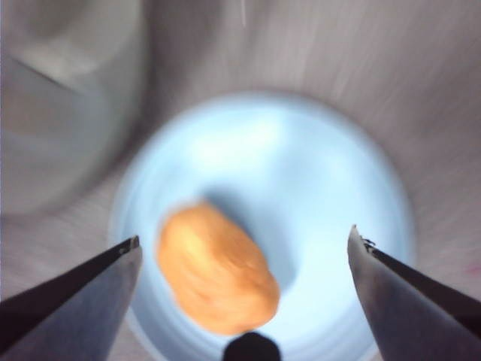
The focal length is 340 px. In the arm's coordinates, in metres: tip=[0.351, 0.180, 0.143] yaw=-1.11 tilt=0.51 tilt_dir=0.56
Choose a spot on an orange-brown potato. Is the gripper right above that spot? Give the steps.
Orange-brown potato: at (214, 268)
Spot straight below the gripper: (251, 238)
Error right in the image ≈ -0.021 m
Error up in the image ≈ -0.018 m
Image right, in the arm's axes = (cos(yaw), sin(yaw)) = (cos(-1.11), sin(-1.11)) = (0.445, -0.896)
Image up, in the arm's axes = (-sin(yaw), cos(yaw)) = (0.896, 0.445)
Move = error right × image right + error up × image up = -0.021 × (0.445, -0.896) + (-0.018) × (0.896, 0.445) = (-0.025, 0.011) m
Goal = tip + move = (0.351, 0.180) + (-0.025, 0.011) = (0.326, 0.191) m
Length of the move = √((-0.025)² + 0.011²) = 0.027 m
Lined up (within 0.02 m)? 0.027 ≥ 0.02, so no
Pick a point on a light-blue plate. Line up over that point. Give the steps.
Light-blue plate: at (279, 161)
Spot straight below the gripper: (251, 238)
Error right in the image ≈ 0.018 m
Error up in the image ≈ 0.055 m
Image right, in the arm's axes = (cos(yaw), sin(yaw)) = (cos(-1.11), sin(-1.11)) = (0.445, -0.896)
Image up, in the arm's axes = (-sin(yaw), cos(yaw)) = (0.896, 0.445)
Move = error right × image right + error up × image up = 0.018 × (0.445, -0.896) + 0.055 × (0.896, 0.445) = (0.057, 0.008) m
Goal = tip + move = (0.351, 0.180) + (0.057, 0.008) = (0.408, 0.188) m
Length of the move = √(0.057² + 0.008²) = 0.058 m
Lined up before moving (within 0.02 m)? 0.058 ≥ 0.02, so no
